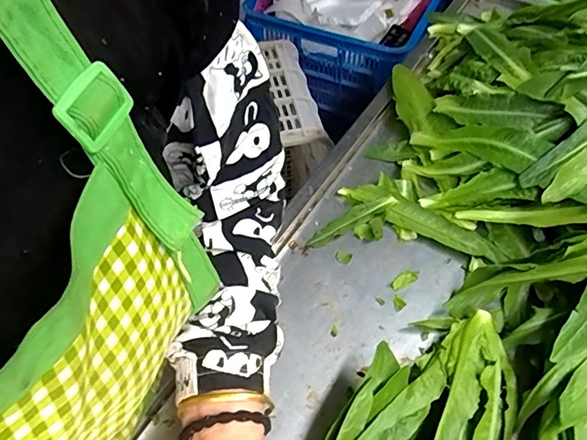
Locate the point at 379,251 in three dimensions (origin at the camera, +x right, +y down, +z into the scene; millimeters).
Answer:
(94, 35, 523)

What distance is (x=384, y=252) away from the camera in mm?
523

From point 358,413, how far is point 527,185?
0.297 meters

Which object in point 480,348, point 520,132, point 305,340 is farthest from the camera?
point 520,132

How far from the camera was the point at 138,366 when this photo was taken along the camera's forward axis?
215 mm

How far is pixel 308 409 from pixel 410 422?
94 mm

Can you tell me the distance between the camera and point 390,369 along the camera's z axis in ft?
1.287

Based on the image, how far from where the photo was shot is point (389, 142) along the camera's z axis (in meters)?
0.607

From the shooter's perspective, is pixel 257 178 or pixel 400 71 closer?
pixel 257 178

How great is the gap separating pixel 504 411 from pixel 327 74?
38.38 inches

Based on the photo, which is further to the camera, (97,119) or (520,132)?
(520,132)

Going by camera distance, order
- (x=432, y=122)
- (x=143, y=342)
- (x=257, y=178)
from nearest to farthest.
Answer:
(x=143, y=342) → (x=257, y=178) → (x=432, y=122)

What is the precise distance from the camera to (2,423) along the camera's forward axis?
149 mm

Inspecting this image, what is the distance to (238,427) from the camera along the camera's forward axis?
29.1 centimetres

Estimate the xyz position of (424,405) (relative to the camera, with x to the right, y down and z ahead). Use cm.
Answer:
(10.6, 14.9, 37.7)

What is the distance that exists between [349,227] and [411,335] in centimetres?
13.8

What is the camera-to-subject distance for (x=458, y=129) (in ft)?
1.830

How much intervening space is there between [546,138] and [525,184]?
54 millimetres

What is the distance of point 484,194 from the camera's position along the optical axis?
1.684 feet

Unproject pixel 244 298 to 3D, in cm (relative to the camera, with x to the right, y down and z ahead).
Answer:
(-3.4, 5.4, 33.1)

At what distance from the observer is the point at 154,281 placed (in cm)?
21.4

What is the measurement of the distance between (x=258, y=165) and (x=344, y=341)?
0.204 meters

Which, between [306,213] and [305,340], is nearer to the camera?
[305,340]
